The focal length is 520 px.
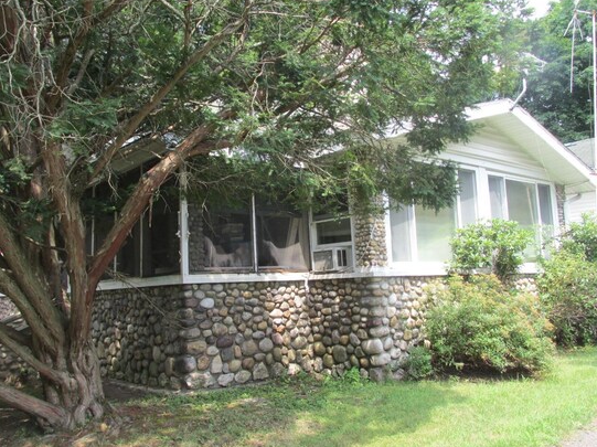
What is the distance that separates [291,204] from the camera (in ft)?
28.8

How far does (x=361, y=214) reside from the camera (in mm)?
7764

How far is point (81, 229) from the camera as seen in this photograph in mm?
5616

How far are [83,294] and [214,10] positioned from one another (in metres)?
3.39

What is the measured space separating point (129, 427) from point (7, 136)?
347 cm

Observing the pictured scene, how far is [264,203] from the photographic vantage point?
9.05 metres

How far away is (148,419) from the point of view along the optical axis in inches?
239

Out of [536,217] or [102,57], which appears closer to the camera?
[102,57]

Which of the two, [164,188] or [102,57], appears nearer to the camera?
[102,57]

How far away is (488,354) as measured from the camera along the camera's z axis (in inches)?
304

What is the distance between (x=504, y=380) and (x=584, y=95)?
22.3m

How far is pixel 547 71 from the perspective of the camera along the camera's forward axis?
2393 centimetres

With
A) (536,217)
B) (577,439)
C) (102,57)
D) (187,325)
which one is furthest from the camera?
(536,217)

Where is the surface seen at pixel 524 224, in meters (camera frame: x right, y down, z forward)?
(5.17, 0.02, 12.17)

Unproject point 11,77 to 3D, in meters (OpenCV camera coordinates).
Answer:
(-2.43, -1.24, 4.35)

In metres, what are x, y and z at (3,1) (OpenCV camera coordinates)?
(-2.89, -2.18, 5.03)

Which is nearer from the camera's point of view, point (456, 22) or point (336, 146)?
point (456, 22)

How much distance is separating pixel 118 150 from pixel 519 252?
7.55 meters

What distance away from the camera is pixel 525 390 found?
7.03m

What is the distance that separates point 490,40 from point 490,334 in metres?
4.24

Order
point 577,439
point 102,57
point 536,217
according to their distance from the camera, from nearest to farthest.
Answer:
point 577,439
point 102,57
point 536,217

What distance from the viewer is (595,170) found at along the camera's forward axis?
13.2 m

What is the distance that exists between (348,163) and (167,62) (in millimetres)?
2490
